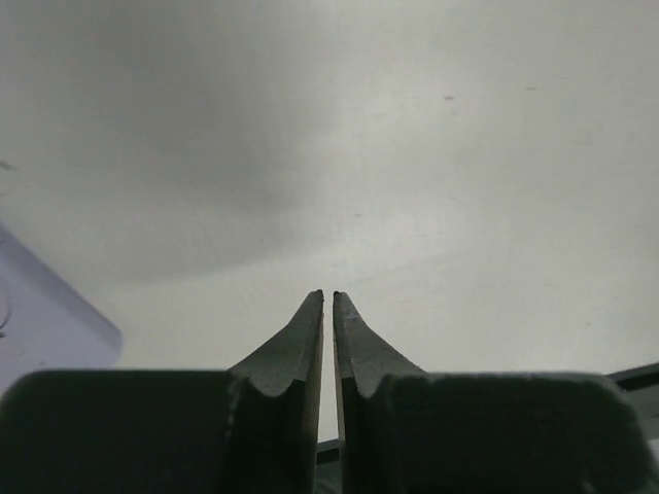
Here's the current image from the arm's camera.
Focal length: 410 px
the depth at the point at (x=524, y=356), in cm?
Approximately 28.3 centimetres.
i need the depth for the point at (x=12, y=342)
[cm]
The depth is 19.4 centimetres.
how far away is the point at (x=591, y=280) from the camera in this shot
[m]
It's roughly 0.236 metres from the lens.
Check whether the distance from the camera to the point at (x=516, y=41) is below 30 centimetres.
yes
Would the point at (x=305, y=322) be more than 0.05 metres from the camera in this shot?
yes
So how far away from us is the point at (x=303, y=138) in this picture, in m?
Depth: 0.149 metres.
